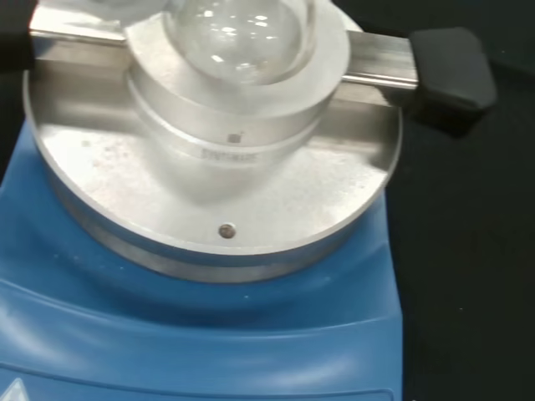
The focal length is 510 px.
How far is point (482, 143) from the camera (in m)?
0.338
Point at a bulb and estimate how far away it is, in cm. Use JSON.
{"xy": [242, 42], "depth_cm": 16.8}
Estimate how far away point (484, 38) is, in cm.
39.1
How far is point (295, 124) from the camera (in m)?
0.172
